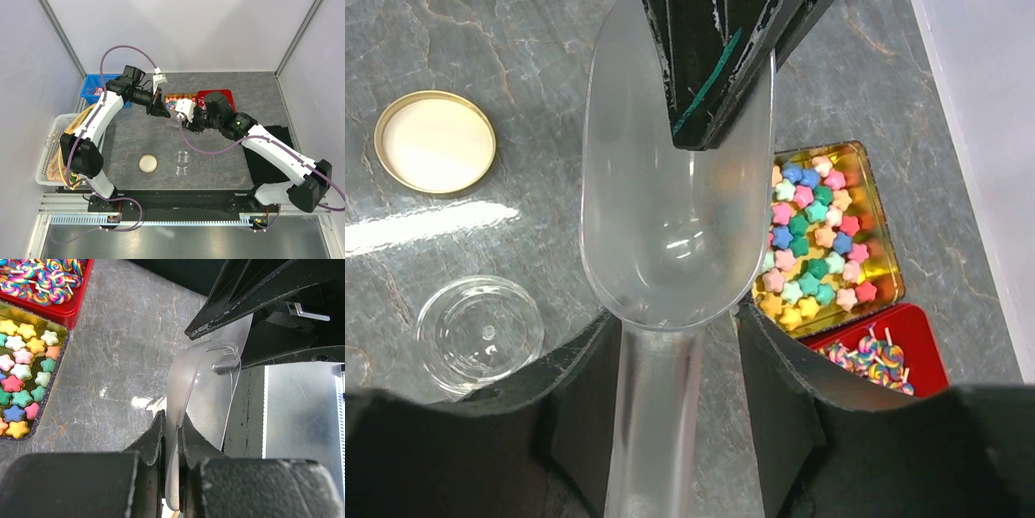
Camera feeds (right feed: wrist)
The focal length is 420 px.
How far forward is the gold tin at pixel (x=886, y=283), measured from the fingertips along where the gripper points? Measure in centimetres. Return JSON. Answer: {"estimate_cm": 18.0}
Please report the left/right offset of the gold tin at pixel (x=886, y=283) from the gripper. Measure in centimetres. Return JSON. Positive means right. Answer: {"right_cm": 20.8}
